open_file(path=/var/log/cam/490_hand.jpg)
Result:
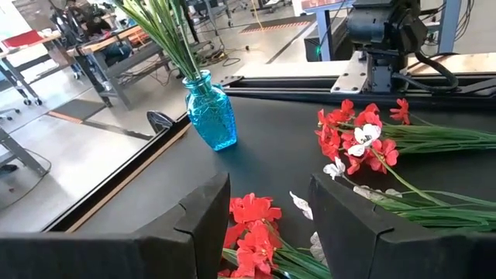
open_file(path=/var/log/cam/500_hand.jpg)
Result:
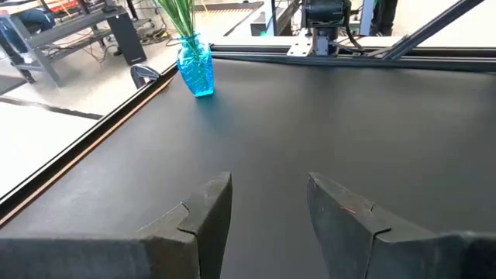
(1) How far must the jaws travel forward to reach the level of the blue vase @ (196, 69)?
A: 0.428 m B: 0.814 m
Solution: A
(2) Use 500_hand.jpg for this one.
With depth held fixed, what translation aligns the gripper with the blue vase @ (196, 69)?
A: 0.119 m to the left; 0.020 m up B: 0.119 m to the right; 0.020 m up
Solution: A
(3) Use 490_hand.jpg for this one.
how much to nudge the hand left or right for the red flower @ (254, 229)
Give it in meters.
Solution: 0.006 m to the left
